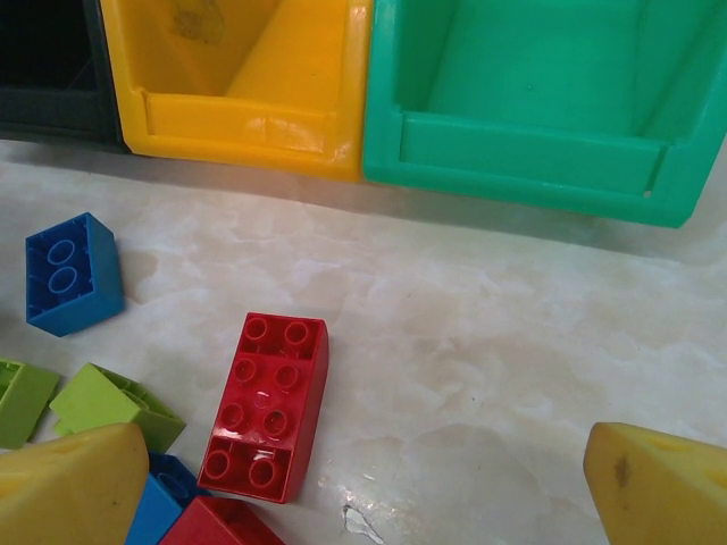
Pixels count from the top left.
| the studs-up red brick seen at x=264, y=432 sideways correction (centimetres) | left: 3.4 |
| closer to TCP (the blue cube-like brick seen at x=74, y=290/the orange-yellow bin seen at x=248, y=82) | blue cube-like brick |
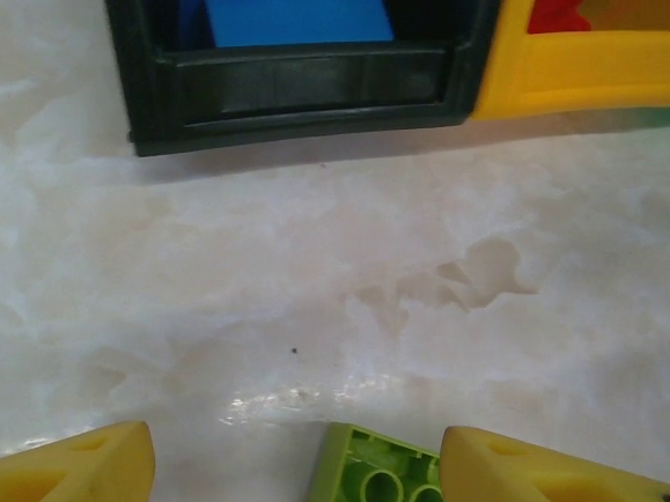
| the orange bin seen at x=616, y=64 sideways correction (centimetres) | right: 12.5 |
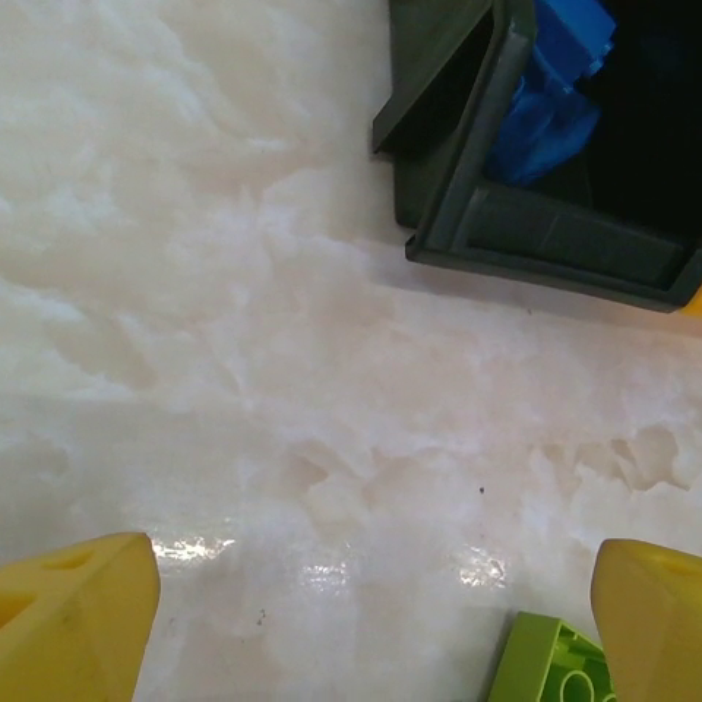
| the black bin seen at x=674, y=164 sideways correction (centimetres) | right: 11.5 |
